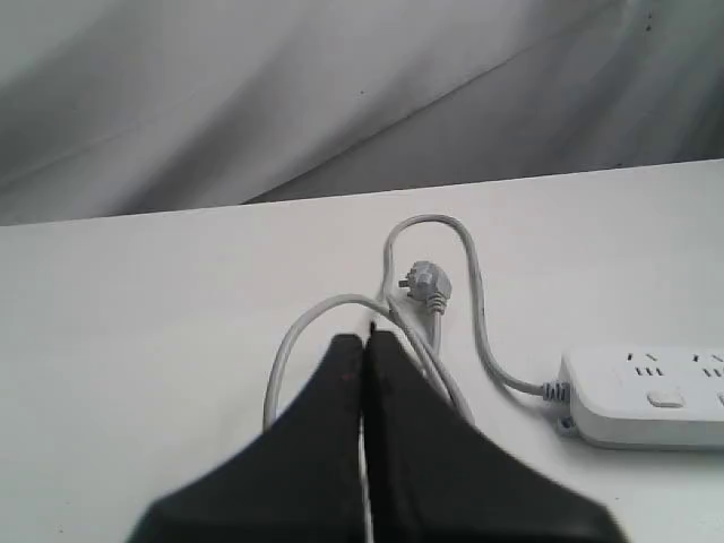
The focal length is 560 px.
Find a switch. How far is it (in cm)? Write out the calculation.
Position in the image: (660, 398)
Edge pixels: (648, 399), (682, 399)
Apparent size = 682 - 648 = 34 px
Actual size ≈ 2.0 cm
Distance from the camera = focal length · actual size / apparent size = 560 · 2.0 / 34 = 32.9 cm
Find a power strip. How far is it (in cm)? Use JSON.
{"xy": [637, 398], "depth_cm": 33.5}
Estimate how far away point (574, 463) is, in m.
0.332
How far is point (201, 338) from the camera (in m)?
0.460
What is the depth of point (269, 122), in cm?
95.5
